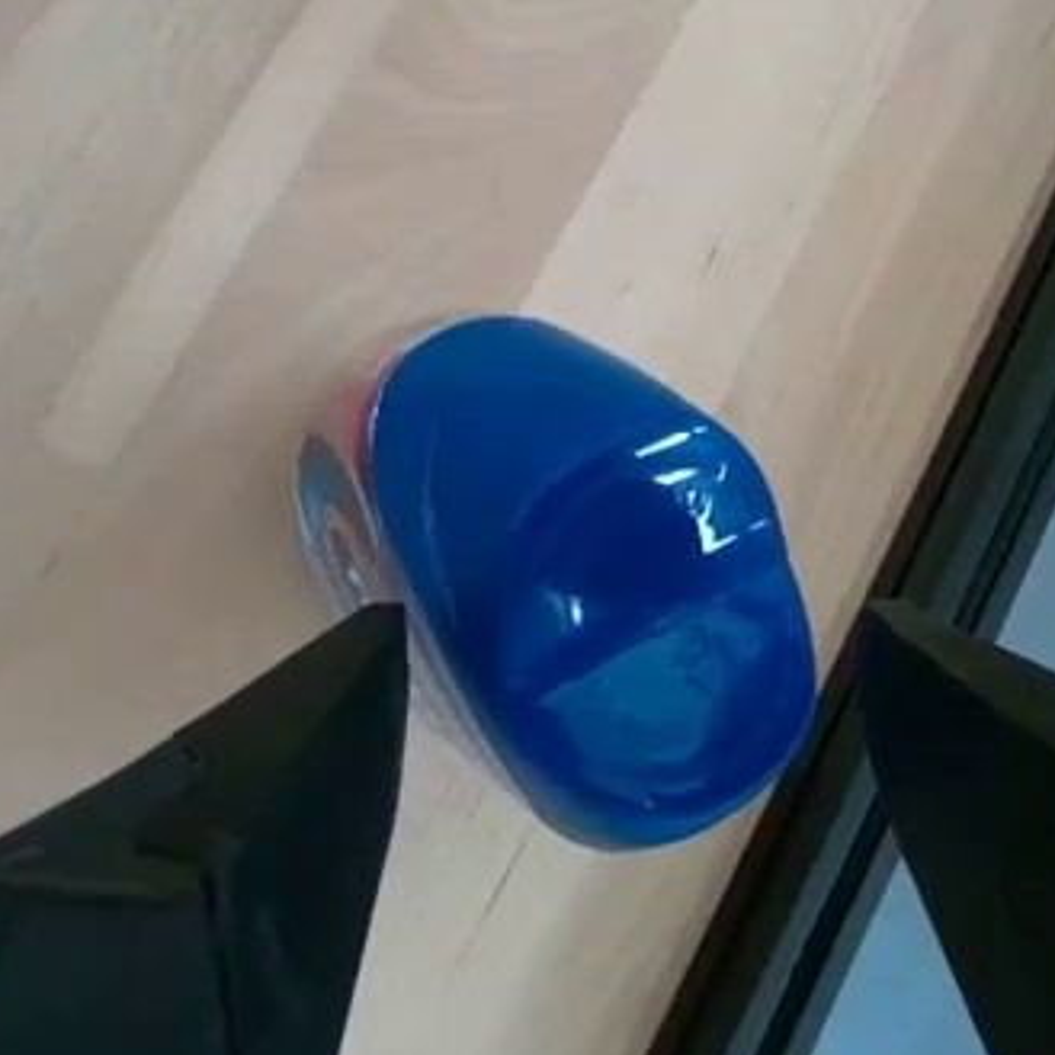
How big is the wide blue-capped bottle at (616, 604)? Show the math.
Real size: about 6.6 cm
Edges: (399, 358), (773, 782)
Size in pixels = sqrt((773 - 399)^2 + (782 - 358)^2) = 565 px
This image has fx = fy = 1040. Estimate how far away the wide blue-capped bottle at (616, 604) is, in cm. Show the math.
Depth = focal length * real size / size in pixels = 1040 * 6.6 / 565 = 12.1 cm
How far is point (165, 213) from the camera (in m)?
0.171
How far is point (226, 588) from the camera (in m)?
0.175
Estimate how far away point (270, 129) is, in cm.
17.7
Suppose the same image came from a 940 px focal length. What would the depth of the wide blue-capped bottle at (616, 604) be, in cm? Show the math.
Depth = focal length * real size / size in pixels = 940 * 6.6 / 565 = 11.0 cm
